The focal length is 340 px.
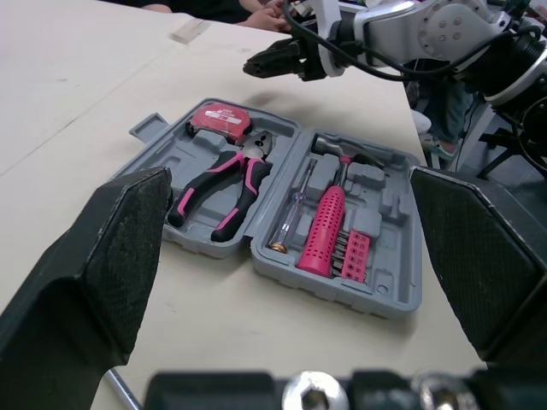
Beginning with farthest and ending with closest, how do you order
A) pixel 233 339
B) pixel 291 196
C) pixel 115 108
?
pixel 115 108
pixel 291 196
pixel 233 339

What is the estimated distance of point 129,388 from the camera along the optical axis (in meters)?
0.180

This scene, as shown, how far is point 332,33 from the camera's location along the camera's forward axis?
327 mm

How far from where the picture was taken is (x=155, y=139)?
315 millimetres

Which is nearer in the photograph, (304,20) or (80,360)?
(80,360)

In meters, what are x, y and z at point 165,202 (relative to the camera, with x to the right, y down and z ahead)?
(-0.031, 0.000, 0.096)

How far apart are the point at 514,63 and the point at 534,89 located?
1.14 inches

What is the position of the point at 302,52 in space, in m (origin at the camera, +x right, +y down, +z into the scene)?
(0.031, -0.164, 0.357)

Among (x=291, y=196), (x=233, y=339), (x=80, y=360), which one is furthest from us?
(x=291, y=196)

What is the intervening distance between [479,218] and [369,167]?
262 mm

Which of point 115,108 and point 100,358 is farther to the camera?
point 115,108

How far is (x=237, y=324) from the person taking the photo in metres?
0.218

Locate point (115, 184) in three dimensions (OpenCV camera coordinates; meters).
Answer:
(-0.036, -0.005, 0.074)

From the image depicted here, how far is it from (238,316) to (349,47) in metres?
0.269

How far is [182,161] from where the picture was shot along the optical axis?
0.315m

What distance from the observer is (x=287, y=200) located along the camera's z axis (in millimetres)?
283

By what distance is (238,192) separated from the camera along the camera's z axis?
0.958 feet

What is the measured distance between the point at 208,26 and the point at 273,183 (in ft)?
1.688

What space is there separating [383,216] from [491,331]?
0.761ft

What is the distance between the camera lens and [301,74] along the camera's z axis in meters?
0.378

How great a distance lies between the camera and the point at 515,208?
0.065 m

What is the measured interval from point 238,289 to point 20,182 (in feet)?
0.781

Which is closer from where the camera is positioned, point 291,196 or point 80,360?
point 80,360
